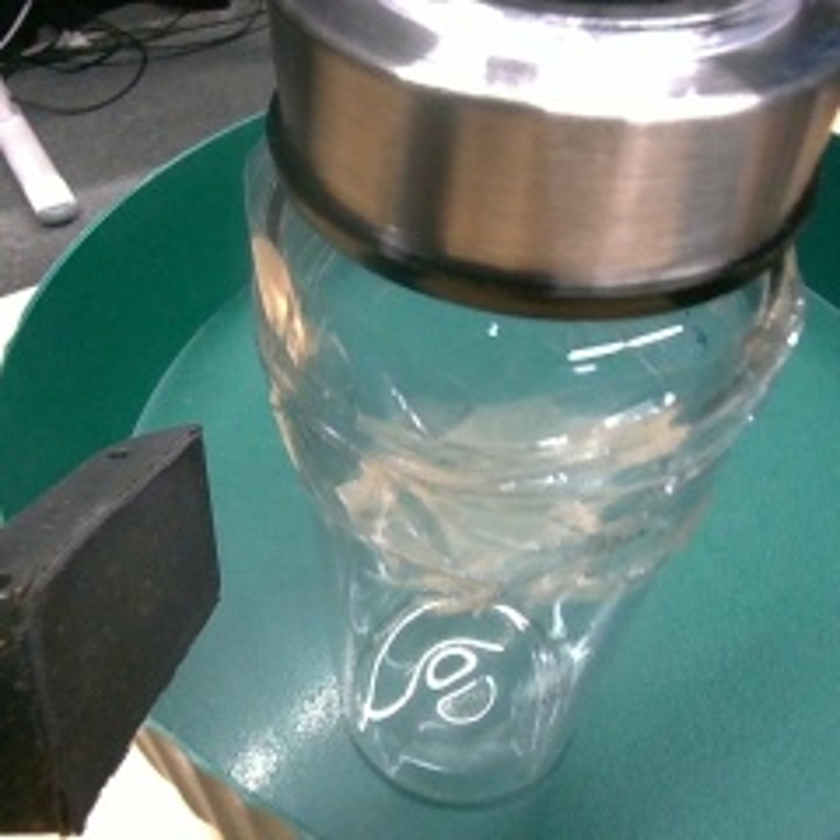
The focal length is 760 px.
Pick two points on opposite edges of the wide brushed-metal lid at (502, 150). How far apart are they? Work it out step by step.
Real size ≈ 4.5 cm
Endpoints: (274, 150), (820, 150)
Size in pixels = 820 − 274 = 546 px
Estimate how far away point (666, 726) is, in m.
0.19
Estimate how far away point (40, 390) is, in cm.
19.2
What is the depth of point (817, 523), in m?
0.23
